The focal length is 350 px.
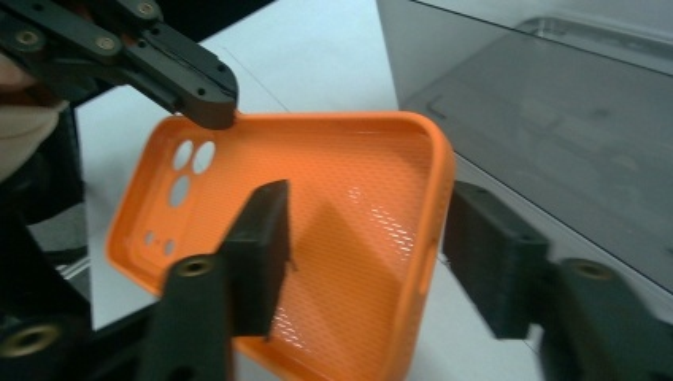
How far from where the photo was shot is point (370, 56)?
33.4 cm

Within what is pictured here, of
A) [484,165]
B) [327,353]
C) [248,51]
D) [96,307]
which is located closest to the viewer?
[327,353]

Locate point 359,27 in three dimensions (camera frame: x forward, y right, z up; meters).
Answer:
(0.375, 0.026, 0.177)

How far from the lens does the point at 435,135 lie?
8.9cm

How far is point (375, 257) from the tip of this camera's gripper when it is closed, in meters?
0.019

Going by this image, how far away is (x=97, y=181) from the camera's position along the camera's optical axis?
1.078 ft

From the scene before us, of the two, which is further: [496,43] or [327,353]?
[496,43]

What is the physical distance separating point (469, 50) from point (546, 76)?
40mm

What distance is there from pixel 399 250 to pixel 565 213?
130 millimetres

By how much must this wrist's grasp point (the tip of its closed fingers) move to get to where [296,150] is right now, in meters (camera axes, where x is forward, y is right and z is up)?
(0.014, -0.023, 0.021)

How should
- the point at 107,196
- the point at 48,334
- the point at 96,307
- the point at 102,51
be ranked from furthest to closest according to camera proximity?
1. the point at 107,196
2. the point at 96,307
3. the point at 102,51
4. the point at 48,334

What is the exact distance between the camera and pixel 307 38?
393 mm

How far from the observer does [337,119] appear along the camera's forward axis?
0.364 ft

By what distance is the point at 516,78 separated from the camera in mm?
148

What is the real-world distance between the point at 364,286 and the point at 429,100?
0.158m

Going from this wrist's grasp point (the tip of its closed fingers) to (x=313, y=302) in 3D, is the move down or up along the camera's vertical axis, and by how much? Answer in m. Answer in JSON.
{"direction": "down", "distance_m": 0.028}

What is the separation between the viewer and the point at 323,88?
324 mm

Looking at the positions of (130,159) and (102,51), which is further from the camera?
(130,159)

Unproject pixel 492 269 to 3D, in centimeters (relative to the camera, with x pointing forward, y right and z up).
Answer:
(7.0, 3.2, -1.6)

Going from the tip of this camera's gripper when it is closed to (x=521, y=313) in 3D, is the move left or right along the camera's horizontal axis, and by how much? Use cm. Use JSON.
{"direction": "right", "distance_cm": 2.8}

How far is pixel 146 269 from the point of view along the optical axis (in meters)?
0.160

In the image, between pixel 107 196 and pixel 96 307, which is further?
pixel 107 196

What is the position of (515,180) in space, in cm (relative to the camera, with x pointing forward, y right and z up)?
(19.5, 10.1, 0.6)

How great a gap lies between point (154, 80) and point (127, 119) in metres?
0.309

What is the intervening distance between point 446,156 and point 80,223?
164.4cm

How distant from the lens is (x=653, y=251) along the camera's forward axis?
14.5 centimetres
